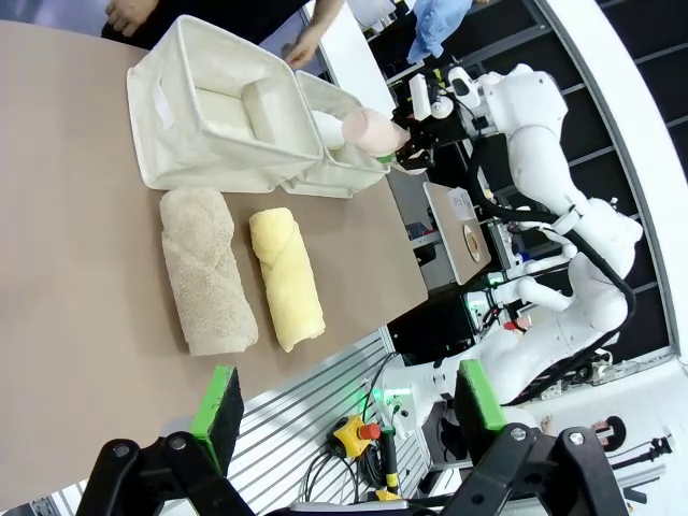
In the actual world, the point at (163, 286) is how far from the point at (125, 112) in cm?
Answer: 26.3 cm
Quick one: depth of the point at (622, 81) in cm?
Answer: Approximately 317.3 cm.
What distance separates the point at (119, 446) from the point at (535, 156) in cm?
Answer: approx 62.6 cm
